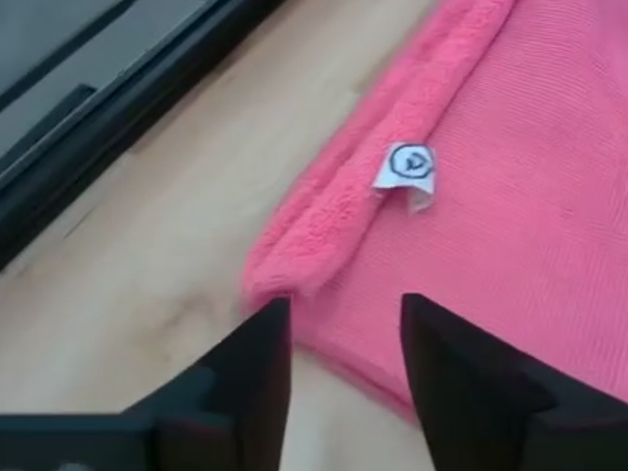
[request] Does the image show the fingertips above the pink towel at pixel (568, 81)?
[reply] No
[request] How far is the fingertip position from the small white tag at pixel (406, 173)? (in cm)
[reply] 10.2 cm
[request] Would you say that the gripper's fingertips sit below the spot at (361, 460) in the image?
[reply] No
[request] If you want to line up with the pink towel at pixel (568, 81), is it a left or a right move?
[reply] Right
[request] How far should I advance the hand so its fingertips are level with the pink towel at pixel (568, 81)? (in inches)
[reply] 5.5 in
